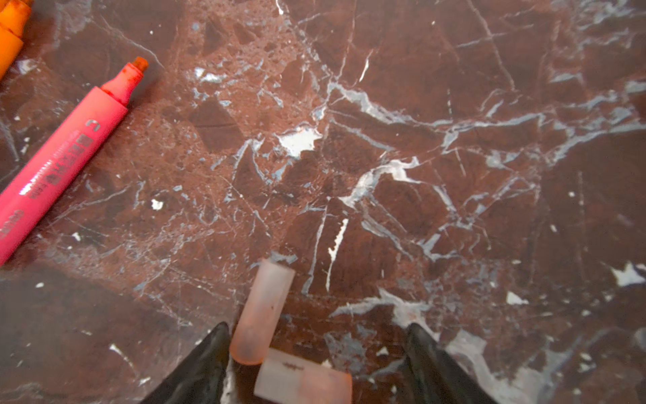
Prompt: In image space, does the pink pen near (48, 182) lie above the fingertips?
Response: yes

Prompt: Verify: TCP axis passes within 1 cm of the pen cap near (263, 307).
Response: no

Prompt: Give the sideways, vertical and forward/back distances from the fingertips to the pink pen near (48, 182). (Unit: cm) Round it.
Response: left 13 cm, up 5 cm, forward 4 cm

